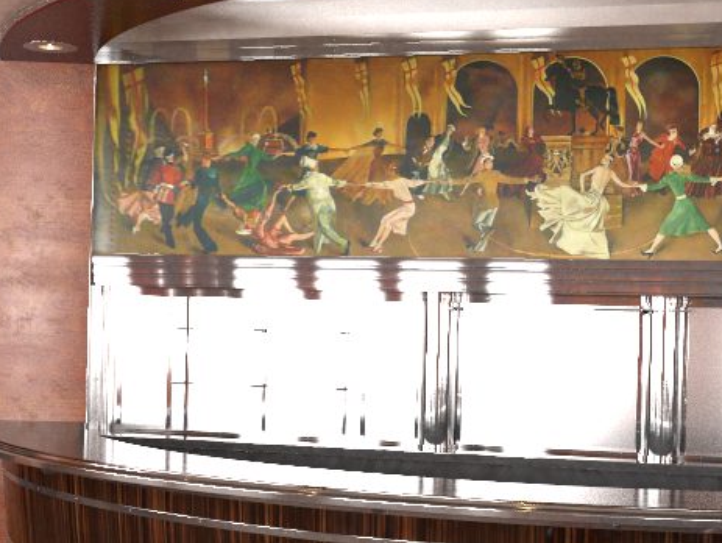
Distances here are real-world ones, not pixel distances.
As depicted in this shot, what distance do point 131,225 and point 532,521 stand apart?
4.46m

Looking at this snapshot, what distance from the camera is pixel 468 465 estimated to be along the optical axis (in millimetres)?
8787

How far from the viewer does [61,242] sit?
31.2 ft

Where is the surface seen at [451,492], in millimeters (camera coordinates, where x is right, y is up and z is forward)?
(395, -970, 6102)

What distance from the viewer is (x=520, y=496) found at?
6.02 m

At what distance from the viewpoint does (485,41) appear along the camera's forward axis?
905cm

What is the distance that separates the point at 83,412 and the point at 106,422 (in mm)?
287

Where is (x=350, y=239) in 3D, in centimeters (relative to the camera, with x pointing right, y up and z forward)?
(-8, 21, 924)

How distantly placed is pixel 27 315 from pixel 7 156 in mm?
1114

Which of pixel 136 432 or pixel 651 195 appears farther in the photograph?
pixel 136 432

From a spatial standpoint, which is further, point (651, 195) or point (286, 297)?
point (286, 297)

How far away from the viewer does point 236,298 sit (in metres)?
9.58

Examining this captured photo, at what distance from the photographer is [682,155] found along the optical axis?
8.85 meters

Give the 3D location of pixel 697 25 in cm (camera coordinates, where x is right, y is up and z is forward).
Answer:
(206, 151, 880)

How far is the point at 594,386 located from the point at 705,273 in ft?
3.29

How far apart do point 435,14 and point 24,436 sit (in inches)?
148

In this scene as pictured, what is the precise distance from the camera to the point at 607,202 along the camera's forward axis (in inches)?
351

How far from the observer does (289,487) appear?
6162 mm

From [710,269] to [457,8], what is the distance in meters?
2.28

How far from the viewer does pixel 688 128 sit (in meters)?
8.85
